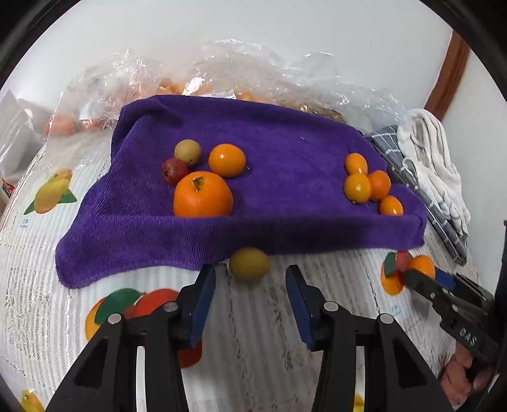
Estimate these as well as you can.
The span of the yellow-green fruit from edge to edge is 0.026 m.
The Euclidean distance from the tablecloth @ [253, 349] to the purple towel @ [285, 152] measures 0.211 m.
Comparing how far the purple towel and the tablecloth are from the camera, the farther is the purple towel.
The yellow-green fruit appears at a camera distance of 0.114 m.
